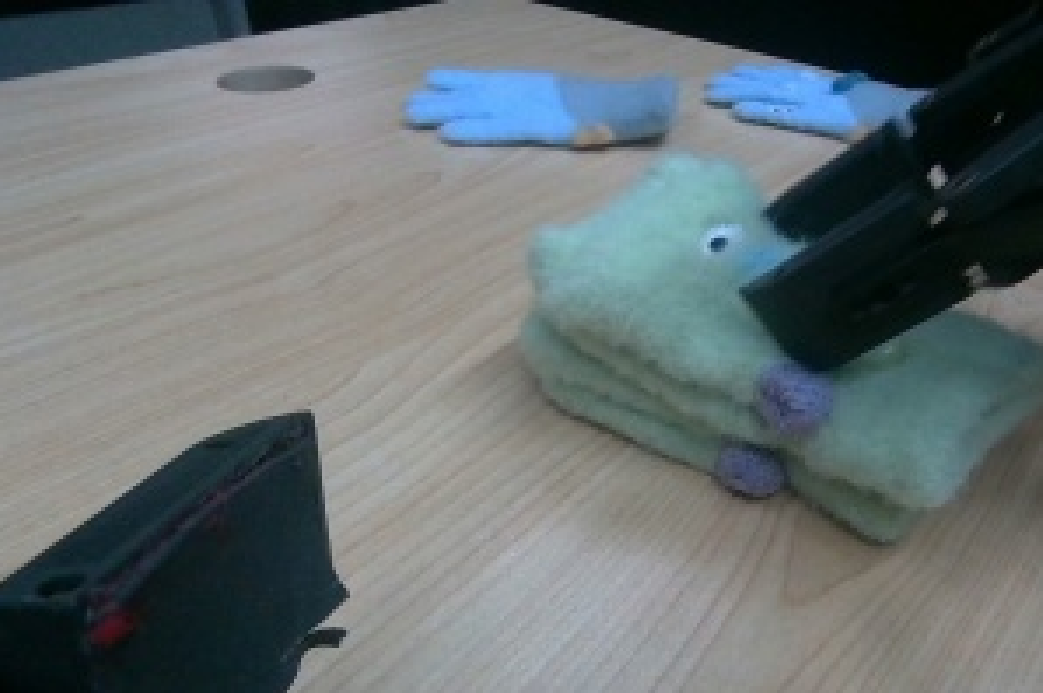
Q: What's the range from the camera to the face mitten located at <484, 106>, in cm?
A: 36.2 centimeters
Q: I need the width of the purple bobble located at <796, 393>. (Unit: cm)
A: 1.6 centimeters
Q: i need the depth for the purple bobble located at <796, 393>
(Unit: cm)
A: 15.8 centimeters
